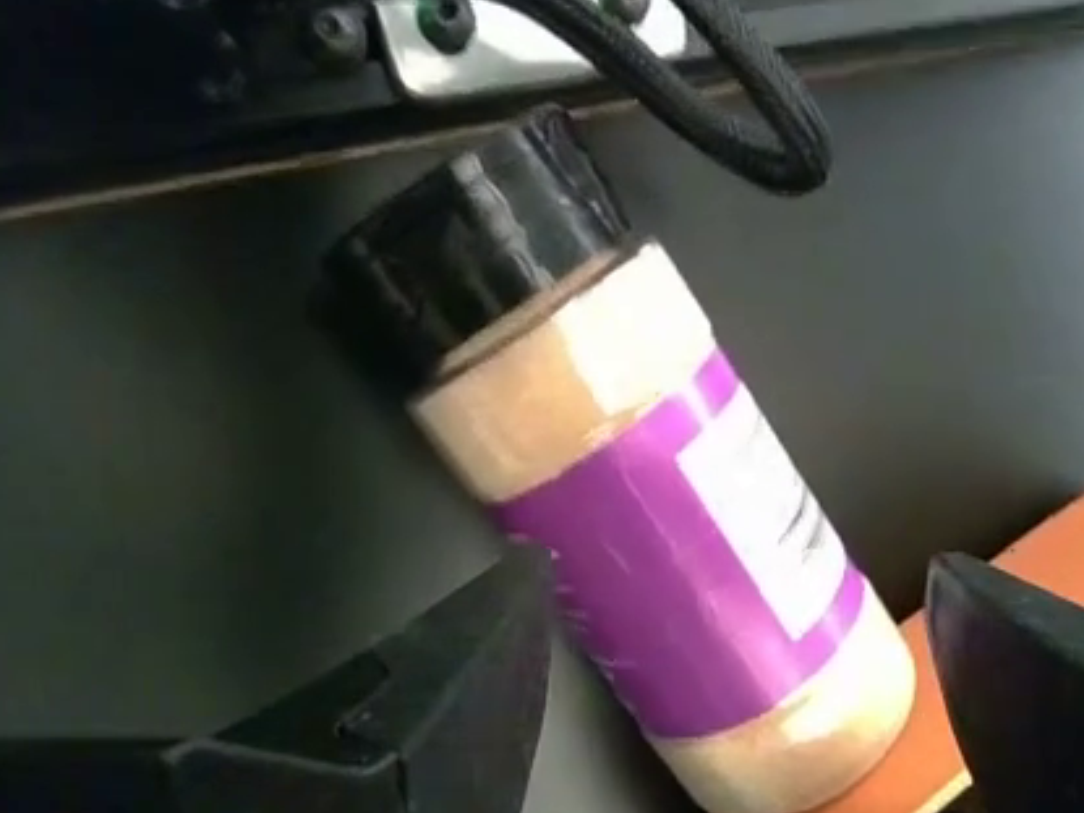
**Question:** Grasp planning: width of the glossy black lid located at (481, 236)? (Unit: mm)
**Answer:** 23 millimetres.

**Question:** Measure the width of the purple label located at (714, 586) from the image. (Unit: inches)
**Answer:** 1.8 inches.

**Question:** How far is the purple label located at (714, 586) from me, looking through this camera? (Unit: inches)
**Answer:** 5.1 inches.

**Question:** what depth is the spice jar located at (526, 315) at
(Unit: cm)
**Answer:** 12.2 centimetres.

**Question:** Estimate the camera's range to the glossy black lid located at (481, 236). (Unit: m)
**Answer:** 0.120 metres.

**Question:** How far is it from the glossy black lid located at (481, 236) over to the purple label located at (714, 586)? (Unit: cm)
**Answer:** 6.2 centimetres.

